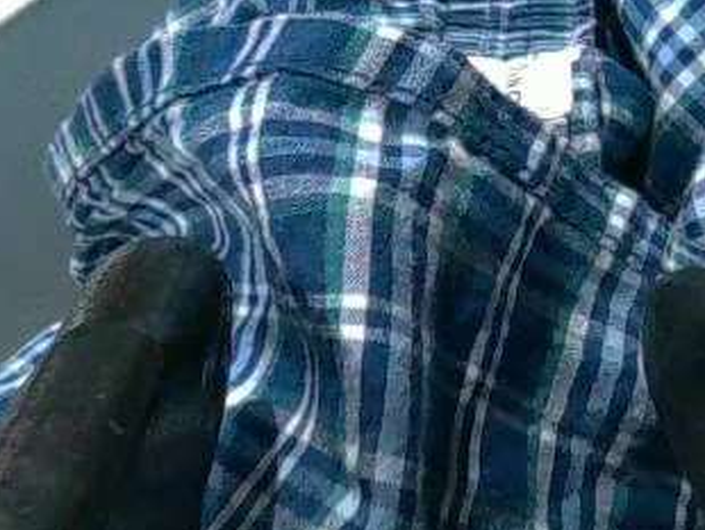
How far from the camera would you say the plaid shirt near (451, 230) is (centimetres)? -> 11.6 cm
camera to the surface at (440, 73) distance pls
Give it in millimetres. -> 127 mm
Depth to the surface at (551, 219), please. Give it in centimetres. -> 12.4 cm
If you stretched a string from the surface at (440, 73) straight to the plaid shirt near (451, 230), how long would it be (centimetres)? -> 2.5 cm
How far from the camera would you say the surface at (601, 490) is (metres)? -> 0.111 m
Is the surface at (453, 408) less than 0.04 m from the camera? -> No
